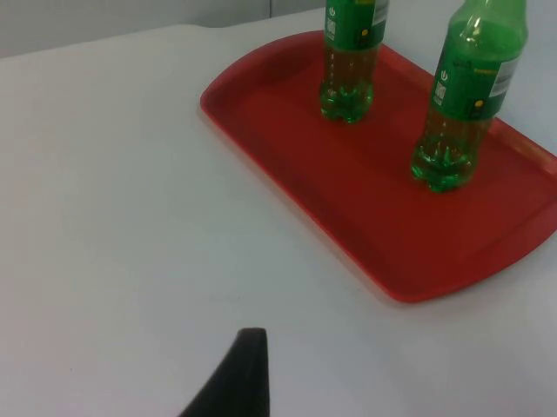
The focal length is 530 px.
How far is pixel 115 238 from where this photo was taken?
1.623 feet

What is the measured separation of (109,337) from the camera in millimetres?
429

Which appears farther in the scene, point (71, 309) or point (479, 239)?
point (479, 239)

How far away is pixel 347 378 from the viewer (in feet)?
1.347

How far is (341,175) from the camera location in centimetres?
55.2

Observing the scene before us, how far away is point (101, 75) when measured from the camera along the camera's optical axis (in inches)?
26.02

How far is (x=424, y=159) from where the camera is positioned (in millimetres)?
533

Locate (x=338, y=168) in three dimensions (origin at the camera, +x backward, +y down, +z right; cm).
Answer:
(-56.0, -5.3, 5.9)

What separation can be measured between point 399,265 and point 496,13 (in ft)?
0.719

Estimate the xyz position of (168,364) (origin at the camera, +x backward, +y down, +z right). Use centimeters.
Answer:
(-41.5, 11.4, -8.8)

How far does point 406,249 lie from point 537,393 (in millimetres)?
155

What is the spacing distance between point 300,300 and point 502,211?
0.224 meters

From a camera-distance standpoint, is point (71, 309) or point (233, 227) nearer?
point (71, 309)

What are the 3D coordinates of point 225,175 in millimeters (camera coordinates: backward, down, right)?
(-551, -44, -58)

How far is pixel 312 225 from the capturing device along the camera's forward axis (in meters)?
0.508

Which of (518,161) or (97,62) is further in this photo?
(97,62)

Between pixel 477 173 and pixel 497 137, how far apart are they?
0.211ft

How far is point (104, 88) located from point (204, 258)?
289mm

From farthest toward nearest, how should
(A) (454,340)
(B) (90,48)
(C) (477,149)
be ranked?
(B) (90,48) → (C) (477,149) → (A) (454,340)

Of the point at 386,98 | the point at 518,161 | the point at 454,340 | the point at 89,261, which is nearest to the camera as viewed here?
the point at 454,340

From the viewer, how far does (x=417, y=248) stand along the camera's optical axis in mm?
492

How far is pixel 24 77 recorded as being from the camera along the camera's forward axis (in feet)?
2.145

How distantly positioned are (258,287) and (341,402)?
118 millimetres
